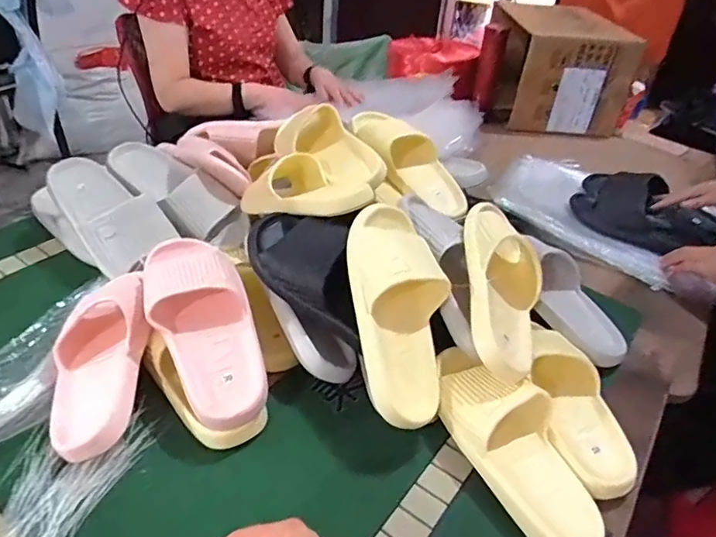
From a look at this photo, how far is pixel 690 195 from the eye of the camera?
0.922 meters

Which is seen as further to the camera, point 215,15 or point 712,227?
point 215,15

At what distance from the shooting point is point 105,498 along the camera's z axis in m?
0.507

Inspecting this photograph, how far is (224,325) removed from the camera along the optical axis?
1.937ft

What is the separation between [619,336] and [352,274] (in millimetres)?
385

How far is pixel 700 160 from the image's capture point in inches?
50.30

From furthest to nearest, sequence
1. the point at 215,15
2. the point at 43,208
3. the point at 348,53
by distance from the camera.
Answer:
the point at 348,53 > the point at 215,15 > the point at 43,208

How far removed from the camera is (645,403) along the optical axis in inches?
26.59

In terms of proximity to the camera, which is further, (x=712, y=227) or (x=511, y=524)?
(x=712, y=227)

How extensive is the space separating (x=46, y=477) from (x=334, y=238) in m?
0.384

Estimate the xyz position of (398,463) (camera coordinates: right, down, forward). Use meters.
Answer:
(0.044, 0.209, 0.561)

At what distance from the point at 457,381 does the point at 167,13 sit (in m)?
1.102

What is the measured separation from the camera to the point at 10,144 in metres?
2.402

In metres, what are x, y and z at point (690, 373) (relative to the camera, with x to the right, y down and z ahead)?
(0.445, 0.141, 0.691)

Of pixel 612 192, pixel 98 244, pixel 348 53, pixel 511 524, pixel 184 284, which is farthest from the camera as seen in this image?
pixel 348 53

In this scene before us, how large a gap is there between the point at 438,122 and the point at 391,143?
523mm

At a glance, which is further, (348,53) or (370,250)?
(348,53)

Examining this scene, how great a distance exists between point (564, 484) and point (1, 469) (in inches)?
21.87

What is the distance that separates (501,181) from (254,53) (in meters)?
0.752

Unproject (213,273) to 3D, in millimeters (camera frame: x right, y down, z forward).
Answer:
(-167, 6, 622)

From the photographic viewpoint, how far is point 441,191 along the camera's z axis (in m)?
0.845

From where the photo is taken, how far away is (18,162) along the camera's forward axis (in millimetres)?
2398

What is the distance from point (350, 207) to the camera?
25.91 inches
